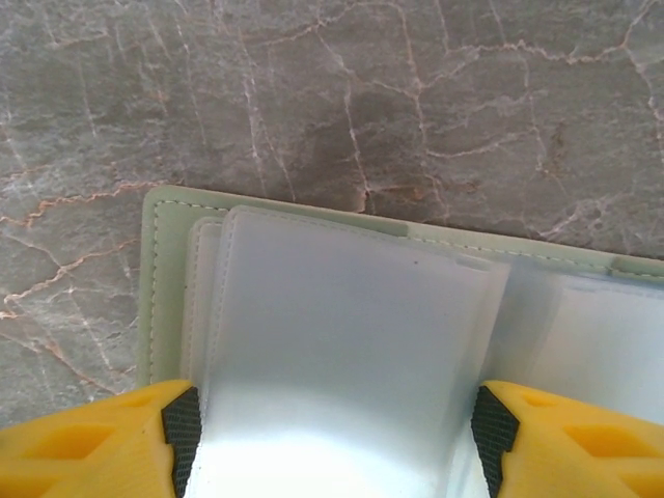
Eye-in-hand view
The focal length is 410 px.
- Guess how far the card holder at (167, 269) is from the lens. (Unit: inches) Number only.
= 3.8
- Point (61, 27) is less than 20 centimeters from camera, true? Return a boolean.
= true
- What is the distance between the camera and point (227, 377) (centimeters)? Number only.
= 9.2
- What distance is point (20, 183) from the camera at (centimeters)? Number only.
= 9.5
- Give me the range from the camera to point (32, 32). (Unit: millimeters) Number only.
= 87
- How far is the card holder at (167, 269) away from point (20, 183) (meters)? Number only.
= 0.040
